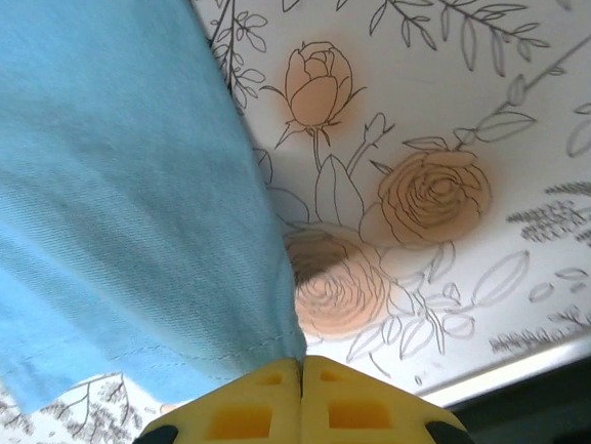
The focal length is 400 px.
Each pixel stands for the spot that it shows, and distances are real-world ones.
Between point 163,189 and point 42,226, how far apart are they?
1.32 inches

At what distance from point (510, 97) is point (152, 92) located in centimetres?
8.1

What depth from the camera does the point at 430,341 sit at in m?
0.121

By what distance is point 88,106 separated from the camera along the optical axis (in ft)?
0.318

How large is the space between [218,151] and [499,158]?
0.218 ft

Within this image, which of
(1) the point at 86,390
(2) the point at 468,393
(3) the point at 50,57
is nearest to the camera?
(3) the point at 50,57

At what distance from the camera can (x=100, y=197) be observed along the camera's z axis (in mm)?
99

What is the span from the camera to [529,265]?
10.3 centimetres

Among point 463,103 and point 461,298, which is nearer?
point 463,103

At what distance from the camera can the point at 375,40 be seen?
0.086 m

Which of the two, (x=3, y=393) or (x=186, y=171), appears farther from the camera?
(x=3, y=393)

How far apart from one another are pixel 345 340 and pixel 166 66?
0.308 ft

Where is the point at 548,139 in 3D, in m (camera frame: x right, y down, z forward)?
(0.056, -0.018, 0.088)

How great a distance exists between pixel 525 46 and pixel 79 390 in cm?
20.0

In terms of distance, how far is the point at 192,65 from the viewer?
9.2 cm

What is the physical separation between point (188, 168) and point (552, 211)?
0.292ft

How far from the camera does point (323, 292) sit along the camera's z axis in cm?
12.1

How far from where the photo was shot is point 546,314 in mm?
109

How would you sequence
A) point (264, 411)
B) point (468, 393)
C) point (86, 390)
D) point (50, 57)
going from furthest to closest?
point (86, 390) > point (468, 393) > point (50, 57) > point (264, 411)

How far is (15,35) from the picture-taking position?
3.71 inches

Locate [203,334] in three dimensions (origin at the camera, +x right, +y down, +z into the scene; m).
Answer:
(-0.023, 0.028, 0.099)

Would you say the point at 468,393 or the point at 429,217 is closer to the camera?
the point at 429,217

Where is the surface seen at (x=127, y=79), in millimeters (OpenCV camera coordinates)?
(-39, -33, 93)
